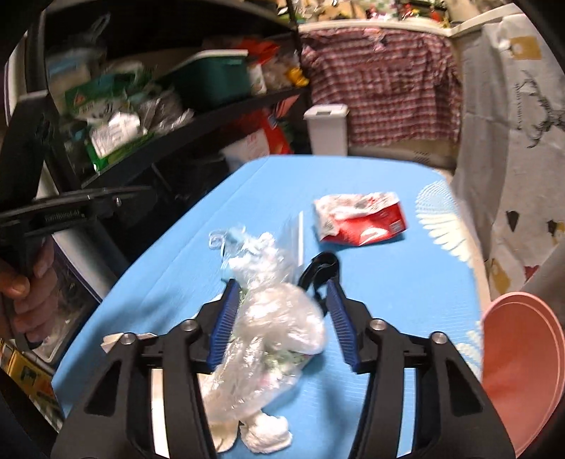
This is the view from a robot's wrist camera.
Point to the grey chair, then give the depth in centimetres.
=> No grey chair in view
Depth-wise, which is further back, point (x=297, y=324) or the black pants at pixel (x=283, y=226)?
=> Not in the image
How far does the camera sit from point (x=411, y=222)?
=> About 26.4 cm
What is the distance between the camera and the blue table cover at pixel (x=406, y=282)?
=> About 19.7 cm
